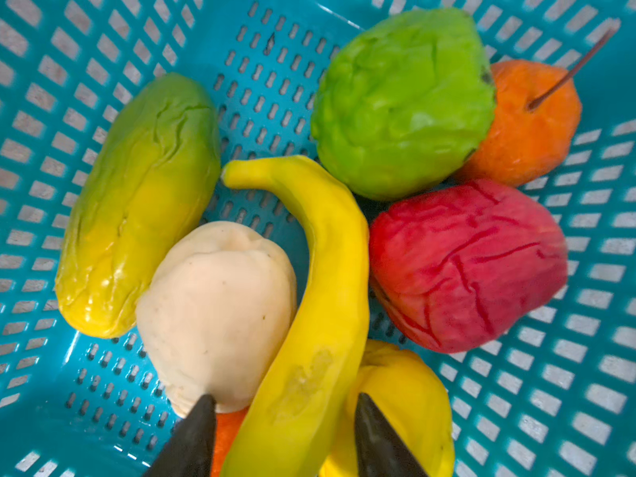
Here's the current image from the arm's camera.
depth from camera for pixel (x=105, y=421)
0.143 m.
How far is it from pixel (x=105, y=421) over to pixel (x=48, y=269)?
0.091 m.
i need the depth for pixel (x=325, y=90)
0.118 m.
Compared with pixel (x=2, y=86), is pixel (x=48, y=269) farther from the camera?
Yep.
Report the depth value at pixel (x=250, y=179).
0.130 m.
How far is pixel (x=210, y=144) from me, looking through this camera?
0.128 m.
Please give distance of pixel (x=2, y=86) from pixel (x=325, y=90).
0.122 m.
